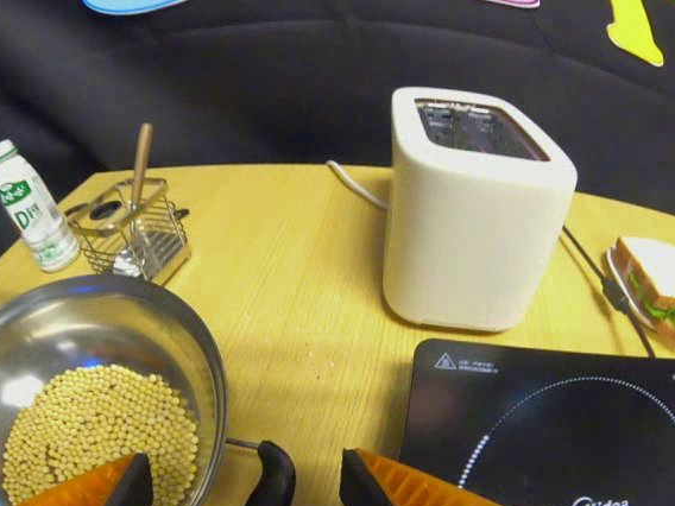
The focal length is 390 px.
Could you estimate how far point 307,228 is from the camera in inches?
17.99

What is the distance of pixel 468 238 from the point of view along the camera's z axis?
0.824ft

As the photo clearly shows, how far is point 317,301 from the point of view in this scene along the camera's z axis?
35.7 centimetres

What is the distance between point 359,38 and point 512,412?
0.59 meters

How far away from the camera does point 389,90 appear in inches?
23.24

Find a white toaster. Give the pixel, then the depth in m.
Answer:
(472, 208), 0.236 m

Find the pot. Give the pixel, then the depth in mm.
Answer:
(38, 333), 227 mm

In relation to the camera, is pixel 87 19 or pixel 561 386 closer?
pixel 561 386

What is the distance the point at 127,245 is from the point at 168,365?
16.1 cm

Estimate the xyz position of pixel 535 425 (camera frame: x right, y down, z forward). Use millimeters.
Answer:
(129, 110, 192)

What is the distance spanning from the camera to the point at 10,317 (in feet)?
0.70

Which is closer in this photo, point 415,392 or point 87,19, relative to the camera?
point 415,392

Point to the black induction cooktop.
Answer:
(560, 428)

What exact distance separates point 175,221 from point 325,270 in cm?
17.1

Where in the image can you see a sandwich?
[673, 303]

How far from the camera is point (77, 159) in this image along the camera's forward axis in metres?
0.63

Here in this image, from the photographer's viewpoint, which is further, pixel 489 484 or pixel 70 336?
pixel 70 336

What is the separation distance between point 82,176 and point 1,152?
0.40 metres

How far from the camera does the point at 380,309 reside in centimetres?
34.4

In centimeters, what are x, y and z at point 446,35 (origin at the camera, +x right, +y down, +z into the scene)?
(20.1, -39.4, 51.2)

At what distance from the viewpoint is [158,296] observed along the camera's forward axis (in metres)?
0.23
